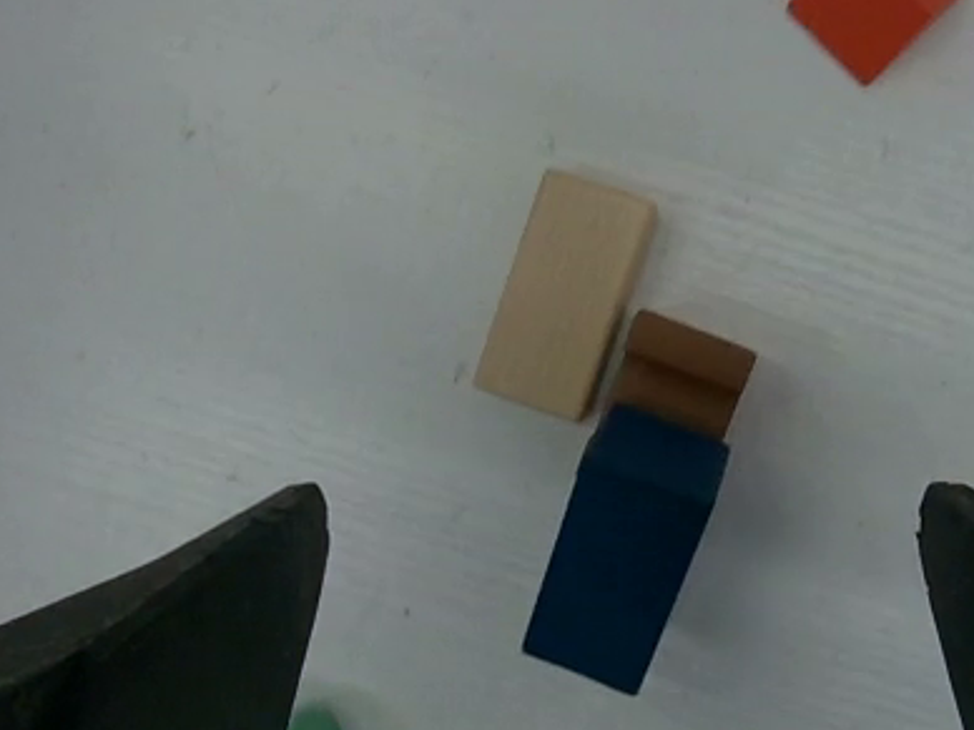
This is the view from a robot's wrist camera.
Question: Determine whether the brown block at (586,237) is narrower than 1 centimetre.
Answer: no

Question: Determine whether the blue block at (648,482) is narrower than 5.9 centimetres.
Answer: yes

Question: Please tell me the depth of the brown block at (586,237) as seen from the camera. Answer in cm. Tell me briefly.
Answer: The depth is 24 centimetres.

Question: Looking at this photo, what's the depth of the blue block at (648,482)? Answer in cm. Tell me briefly.
Answer: Looks like 21 centimetres.

Question: How long do you think the brown block at (586,237) is? Answer in cm. Tell me briefly.
Answer: Roughly 6 centimetres.

